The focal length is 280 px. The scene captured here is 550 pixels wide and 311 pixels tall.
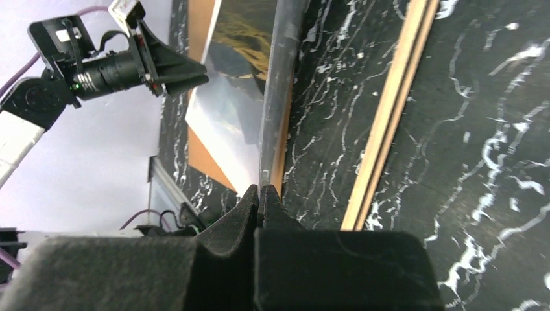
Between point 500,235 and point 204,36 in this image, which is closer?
point 500,235

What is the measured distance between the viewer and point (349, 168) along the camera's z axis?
0.356 m

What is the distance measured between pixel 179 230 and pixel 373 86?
0.580 m

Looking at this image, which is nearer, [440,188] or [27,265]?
[27,265]

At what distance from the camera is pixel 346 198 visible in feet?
1.204

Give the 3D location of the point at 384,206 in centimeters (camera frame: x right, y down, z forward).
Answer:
(12.8, 5.6, 33.0)

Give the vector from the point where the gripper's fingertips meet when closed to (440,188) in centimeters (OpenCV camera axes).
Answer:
(17.5, 1.3, 13.4)

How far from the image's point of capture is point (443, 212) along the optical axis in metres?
0.284

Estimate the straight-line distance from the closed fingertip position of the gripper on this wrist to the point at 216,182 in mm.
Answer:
460

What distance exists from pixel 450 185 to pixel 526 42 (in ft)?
0.440

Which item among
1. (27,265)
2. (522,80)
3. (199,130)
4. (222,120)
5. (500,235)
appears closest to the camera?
(27,265)

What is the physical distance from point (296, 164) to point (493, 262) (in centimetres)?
25.2

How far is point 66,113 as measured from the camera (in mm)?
629

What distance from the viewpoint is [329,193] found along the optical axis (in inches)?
15.17

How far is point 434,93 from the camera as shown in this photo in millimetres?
275

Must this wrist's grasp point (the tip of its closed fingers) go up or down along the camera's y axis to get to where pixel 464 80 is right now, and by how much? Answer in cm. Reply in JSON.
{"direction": "up", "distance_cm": 9.0}

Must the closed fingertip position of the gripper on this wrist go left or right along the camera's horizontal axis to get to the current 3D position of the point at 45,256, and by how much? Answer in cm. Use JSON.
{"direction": "left", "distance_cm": 1.8}

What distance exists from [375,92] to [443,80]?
0.069 metres

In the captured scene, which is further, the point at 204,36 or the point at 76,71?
the point at 204,36

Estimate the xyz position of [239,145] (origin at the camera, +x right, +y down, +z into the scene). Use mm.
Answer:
(-65, -23, 509)

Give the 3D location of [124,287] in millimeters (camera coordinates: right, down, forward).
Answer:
(-16, 14, 30)

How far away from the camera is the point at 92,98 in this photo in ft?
1.444

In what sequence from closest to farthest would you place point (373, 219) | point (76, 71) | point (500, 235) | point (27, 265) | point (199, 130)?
point (27, 265)
point (500, 235)
point (373, 219)
point (76, 71)
point (199, 130)

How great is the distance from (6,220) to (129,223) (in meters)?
0.301

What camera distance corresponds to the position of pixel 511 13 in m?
0.227

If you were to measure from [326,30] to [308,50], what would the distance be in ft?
0.117

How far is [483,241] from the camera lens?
263 millimetres
